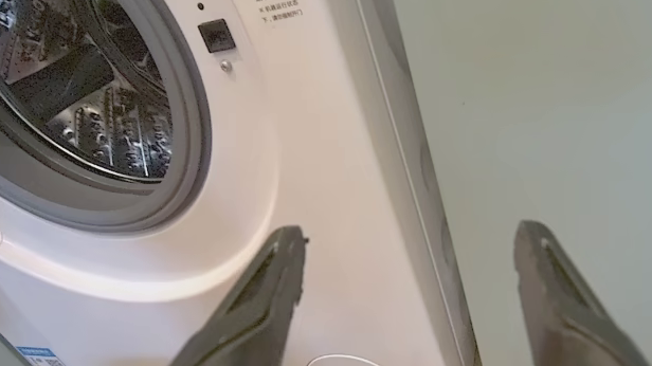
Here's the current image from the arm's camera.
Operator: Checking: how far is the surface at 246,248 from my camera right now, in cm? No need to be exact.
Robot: 51
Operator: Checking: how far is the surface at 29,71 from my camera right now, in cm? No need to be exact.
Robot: 66
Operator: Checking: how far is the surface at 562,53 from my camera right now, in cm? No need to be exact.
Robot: 30
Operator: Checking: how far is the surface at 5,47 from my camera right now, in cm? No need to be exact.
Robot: 64
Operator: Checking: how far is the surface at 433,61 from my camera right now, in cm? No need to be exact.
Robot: 33
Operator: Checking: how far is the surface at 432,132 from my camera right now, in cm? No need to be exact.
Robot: 36
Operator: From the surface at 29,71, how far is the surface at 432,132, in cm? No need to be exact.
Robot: 53
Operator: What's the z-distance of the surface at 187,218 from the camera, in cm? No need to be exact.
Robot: 52
